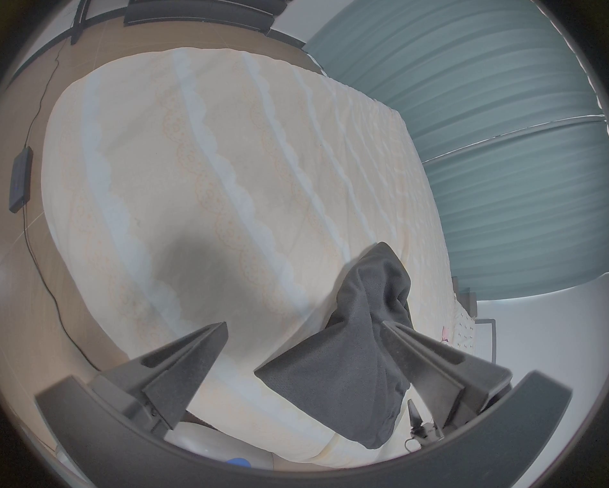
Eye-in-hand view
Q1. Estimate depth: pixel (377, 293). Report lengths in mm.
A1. About 175 millimeters.

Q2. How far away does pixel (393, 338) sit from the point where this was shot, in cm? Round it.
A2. About 7 centimeters.

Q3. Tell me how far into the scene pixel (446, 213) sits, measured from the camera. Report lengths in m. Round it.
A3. About 1.27 meters.

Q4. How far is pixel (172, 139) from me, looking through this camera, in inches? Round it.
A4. About 3 inches.

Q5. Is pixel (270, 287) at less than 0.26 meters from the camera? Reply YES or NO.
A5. YES.

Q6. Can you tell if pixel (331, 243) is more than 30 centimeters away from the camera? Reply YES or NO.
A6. NO.

